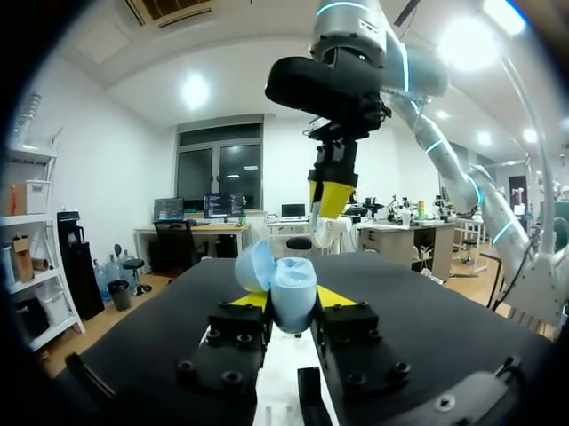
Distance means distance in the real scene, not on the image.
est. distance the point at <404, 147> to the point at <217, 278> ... 338 cm.
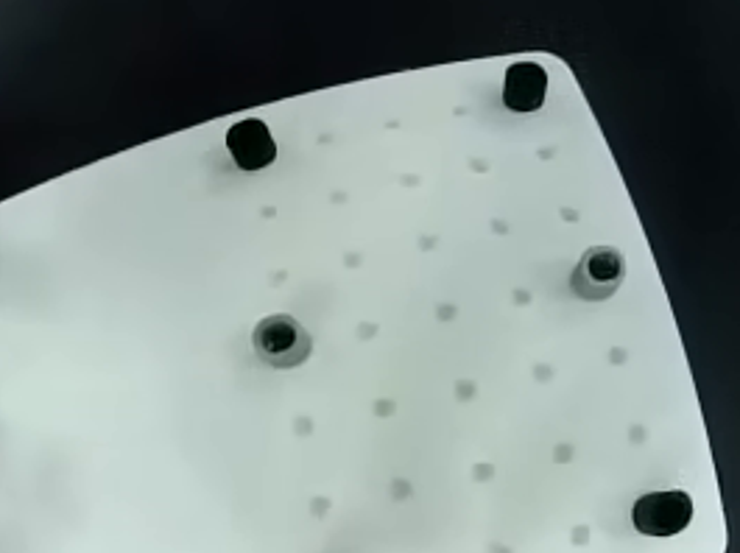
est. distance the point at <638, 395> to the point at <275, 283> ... 10 cm.
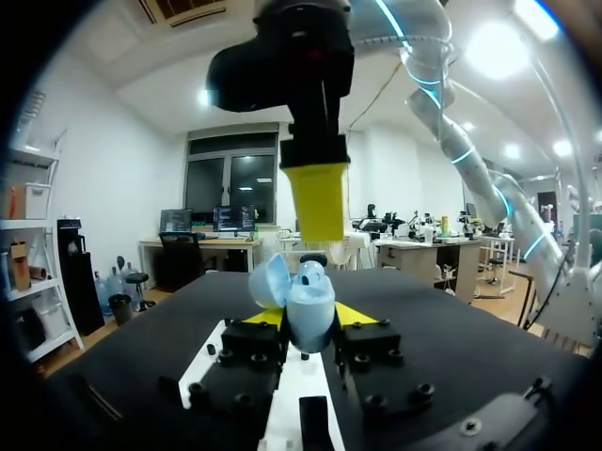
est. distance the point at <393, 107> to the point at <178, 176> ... 339 cm.
